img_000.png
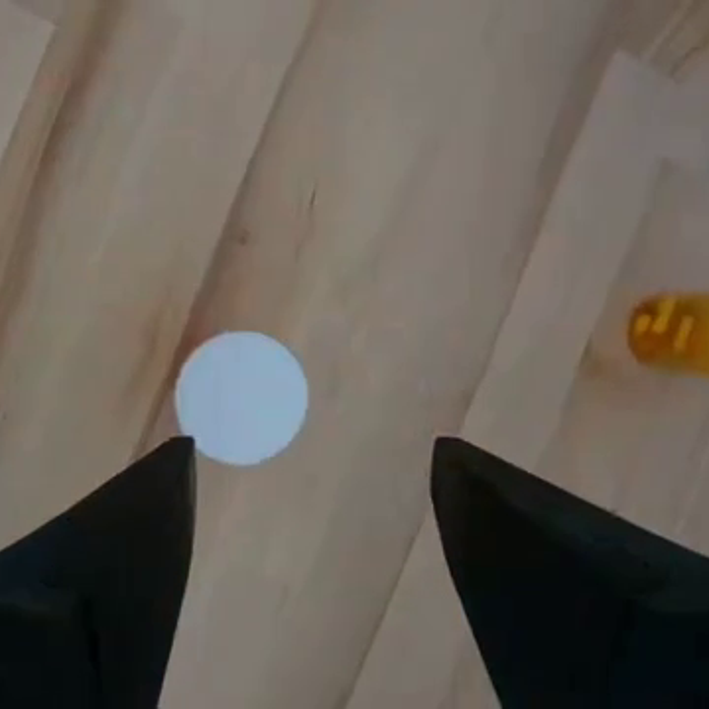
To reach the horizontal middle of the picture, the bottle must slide right.
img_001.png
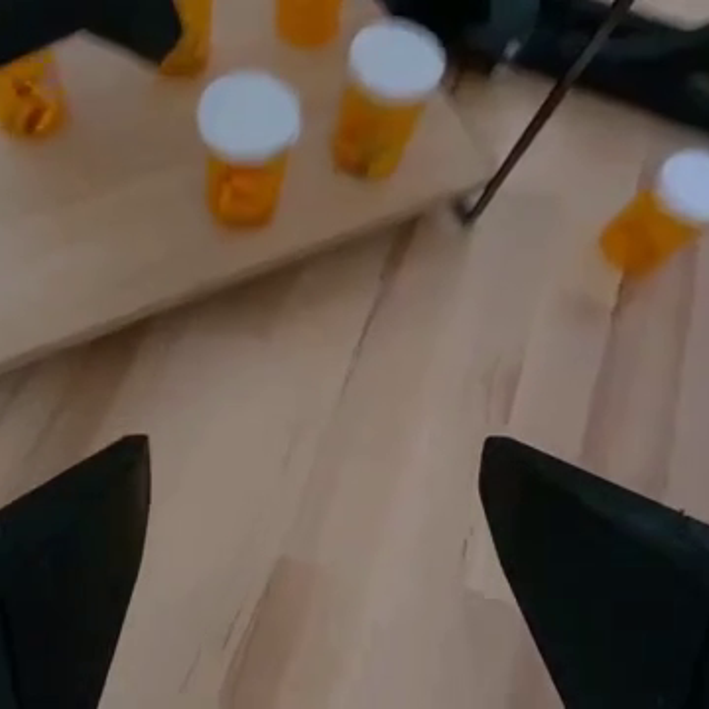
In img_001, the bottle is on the right.
